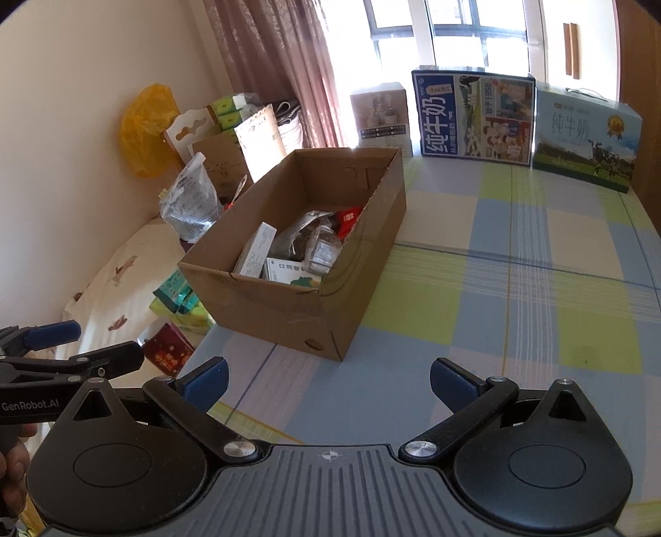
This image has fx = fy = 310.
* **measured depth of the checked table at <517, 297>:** 37 centimeters
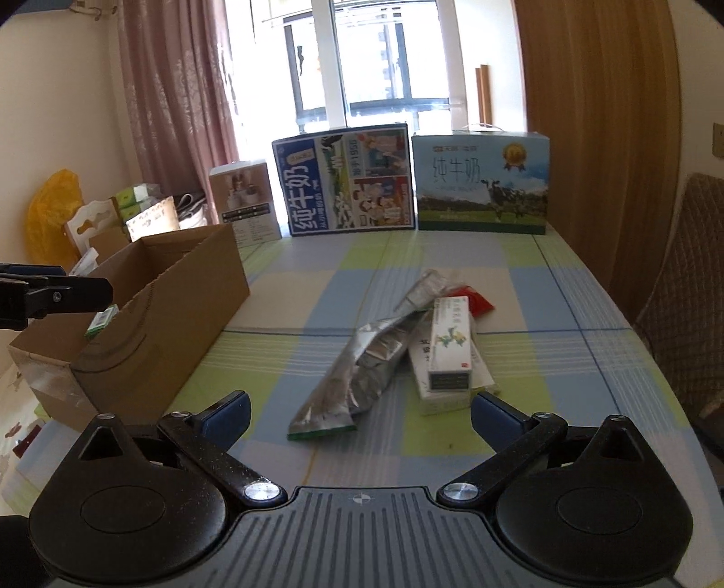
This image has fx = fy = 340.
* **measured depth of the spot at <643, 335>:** 72 centimeters
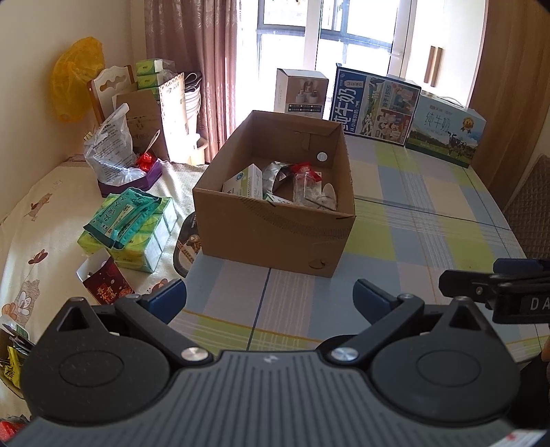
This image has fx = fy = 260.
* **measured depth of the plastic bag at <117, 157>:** 97 centimeters
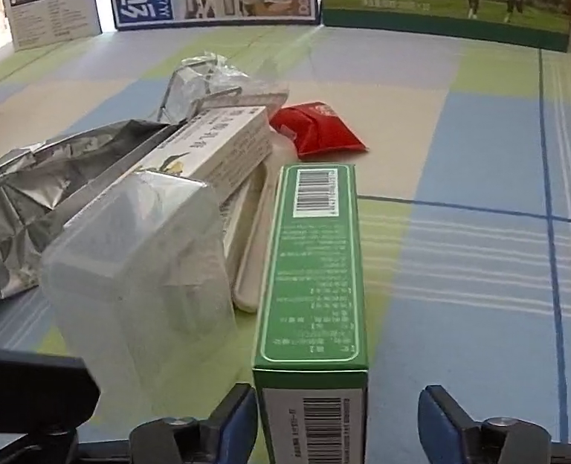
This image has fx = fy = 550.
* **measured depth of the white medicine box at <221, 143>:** 26 centimeters
